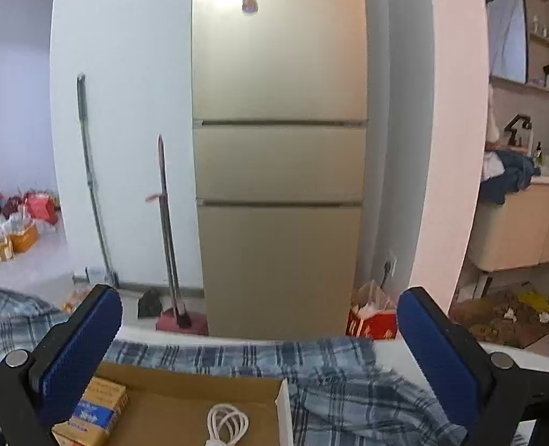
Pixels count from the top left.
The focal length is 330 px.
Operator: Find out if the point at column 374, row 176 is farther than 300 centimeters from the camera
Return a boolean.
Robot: false
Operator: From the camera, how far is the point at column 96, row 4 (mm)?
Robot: About 1194 millimeters from the camera.
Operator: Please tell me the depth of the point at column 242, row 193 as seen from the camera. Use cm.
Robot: It's 101.1 centimeters away.
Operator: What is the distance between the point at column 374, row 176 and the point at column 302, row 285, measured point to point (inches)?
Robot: Just about 27.8 inches.
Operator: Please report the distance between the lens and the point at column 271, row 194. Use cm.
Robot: Somewhere near 101.0 centimeters.
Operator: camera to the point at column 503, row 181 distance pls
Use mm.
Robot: It's roughly 1030 millimeters from the lens.
